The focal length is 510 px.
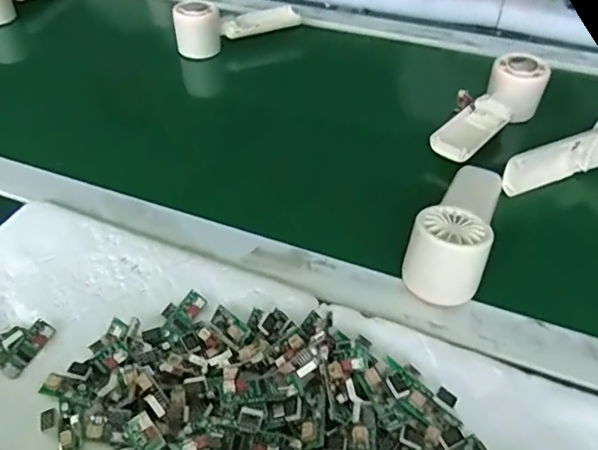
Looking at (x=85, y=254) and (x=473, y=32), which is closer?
(x=85, y=254)

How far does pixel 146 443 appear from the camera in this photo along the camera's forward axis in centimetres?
28.3

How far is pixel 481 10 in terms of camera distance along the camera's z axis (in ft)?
2.24

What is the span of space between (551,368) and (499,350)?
34 millimetres

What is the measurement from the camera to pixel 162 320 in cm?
34.7

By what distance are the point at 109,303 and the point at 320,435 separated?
18.3 cm

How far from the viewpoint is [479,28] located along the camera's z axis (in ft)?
2.24

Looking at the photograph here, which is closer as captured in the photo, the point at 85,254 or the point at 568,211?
the point at 85,254

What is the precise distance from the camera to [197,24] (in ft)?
2.05

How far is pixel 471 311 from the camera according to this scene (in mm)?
374

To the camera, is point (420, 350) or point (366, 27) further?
point (366, 27)

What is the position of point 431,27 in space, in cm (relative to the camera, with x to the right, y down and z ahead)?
(18.1, -26.9, 68.9)

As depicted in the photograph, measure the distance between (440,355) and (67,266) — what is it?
0.928ft

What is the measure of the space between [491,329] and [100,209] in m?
0.34

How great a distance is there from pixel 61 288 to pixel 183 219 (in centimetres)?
11.0

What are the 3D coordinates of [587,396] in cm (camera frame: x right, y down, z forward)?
(18.1, 10.7, 31.7)

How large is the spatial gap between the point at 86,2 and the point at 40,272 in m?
0.61

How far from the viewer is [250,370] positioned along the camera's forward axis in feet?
1.06

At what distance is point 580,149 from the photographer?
46.5 cm

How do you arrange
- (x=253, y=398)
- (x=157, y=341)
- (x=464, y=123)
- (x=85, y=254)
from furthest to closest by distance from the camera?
(x=464, y=123) > (x=85, y=254) > (x=157, y=341) > (x=253, y=398)

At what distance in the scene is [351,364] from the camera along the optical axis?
12.12 inches

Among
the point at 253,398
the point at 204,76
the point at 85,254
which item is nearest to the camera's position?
the point at 253,398

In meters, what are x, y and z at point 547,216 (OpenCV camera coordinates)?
(0.265, -0.009, 0.540)
